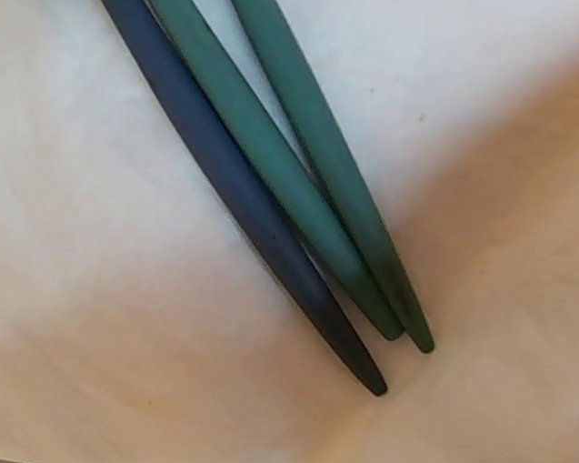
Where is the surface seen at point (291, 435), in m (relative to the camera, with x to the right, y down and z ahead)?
(-0.001, 0.045, 0.131)

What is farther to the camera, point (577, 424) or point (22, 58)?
point (22, 58)

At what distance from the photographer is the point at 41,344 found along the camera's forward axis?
0.427 ft

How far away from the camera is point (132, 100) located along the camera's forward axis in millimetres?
126

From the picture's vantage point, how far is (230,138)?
121 mm

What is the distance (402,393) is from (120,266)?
2.59 inches

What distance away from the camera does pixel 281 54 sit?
120 mm

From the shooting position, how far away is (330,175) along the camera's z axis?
123 mm

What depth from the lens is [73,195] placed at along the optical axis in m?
0.127

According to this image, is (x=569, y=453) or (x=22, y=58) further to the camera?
(x=22, y=58)

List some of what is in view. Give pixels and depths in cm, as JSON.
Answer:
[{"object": "paper napkin", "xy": [494, 25], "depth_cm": 12.4}]

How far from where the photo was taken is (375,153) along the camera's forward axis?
0.414ft

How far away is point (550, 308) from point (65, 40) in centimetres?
11.5

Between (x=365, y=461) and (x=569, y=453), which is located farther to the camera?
(x=365, y=461)

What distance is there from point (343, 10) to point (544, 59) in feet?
0.152

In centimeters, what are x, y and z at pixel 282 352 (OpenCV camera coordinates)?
(-0.2, 2.6, 12.9)

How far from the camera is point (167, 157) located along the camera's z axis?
12.7 cm
